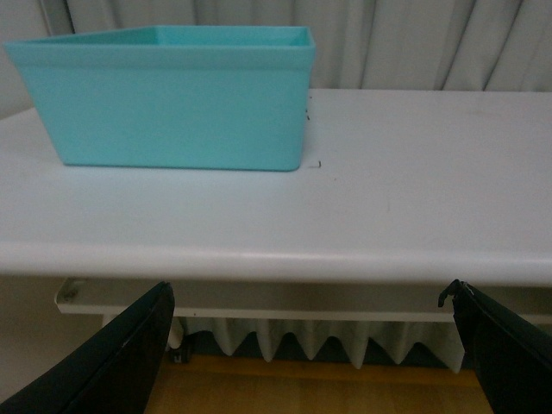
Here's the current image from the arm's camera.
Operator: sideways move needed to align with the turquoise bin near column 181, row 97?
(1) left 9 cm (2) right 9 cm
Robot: (1)
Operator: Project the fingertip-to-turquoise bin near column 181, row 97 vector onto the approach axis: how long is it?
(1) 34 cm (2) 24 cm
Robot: (2)
